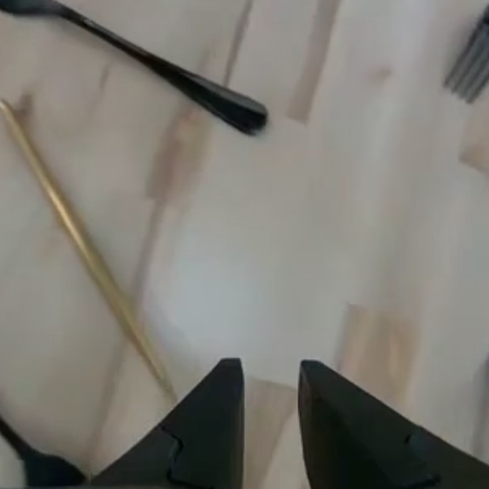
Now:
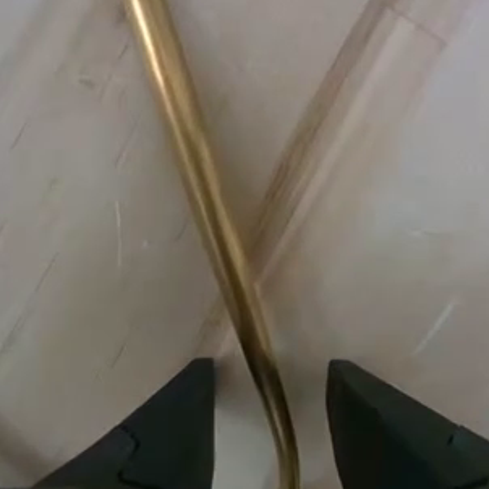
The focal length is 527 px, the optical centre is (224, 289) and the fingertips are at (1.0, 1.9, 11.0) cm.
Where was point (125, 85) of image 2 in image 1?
[66, 252]
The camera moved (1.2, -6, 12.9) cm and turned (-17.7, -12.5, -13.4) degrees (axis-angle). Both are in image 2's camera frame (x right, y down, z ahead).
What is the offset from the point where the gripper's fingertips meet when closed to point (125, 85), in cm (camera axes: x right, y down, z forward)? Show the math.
In image 1: (66, 252)
Lens distortion: small
With the camera's turn undone = (66, 252) rotated by (17.7, 12.5, 13.4) degrees = (210, 60)
Shift in x = 210 − 125 = 85 px
Pixels from centre = 210 − 224 = -14 px
Depth = (focal length × move right − pixels from centre × move ahead) ÷ shift = (527 × 1.2 − (-14) × 12.9) ÷ 85 = (632.4 − (-180.6)) ÷ 85 = 813 ÷ 85 = 9.6 cm
Right of the camera = (x − centre x) × depth ÷ focal length = (125 − 224) × 9.6 ÷ 527 = -1.8 cm
Down from the camera = (y − centre y) × depth ÷ focal length = (85 − 289) × 9.6 ÷ 527 = -3.7 cm
From the fingertips = (right, down, depth) − fingertips = (-1.8, -3.7, 9.6) − (1.0, 1.9, 11.0) = (-2.8, -5.6, -1.4) cm
Is that point where the fingertips would close? no
